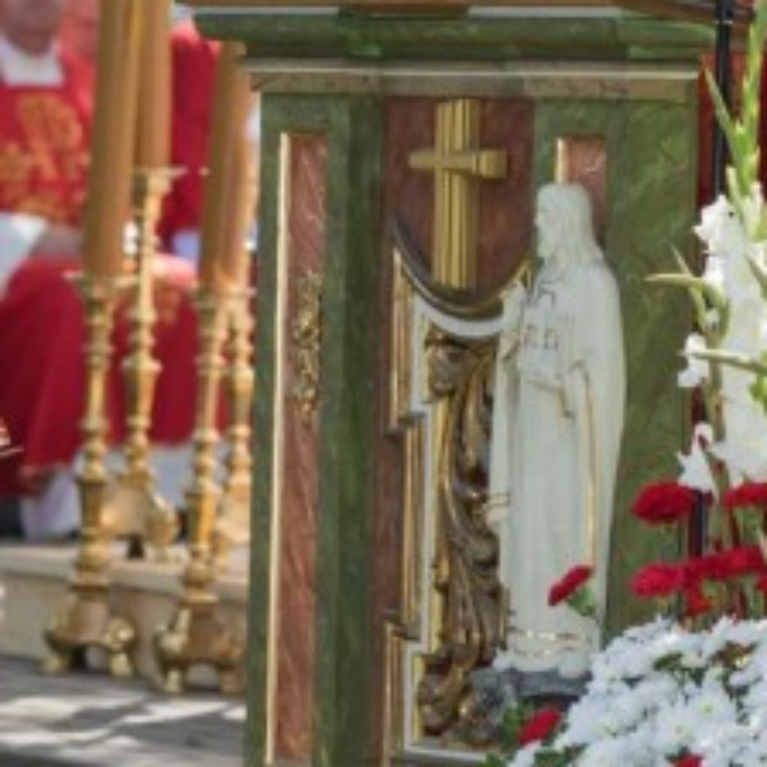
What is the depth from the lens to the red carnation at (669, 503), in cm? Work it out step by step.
Edges: (632, 504), (698, 504)
Real size across the view: about 8.0 cm
Size in pixels = 698 - 632 = 66 px
Focal length: about 7810 px
Depth = focal length * real size / size in pixels = 7810 * 8.0 / 66 = 946.7 cm
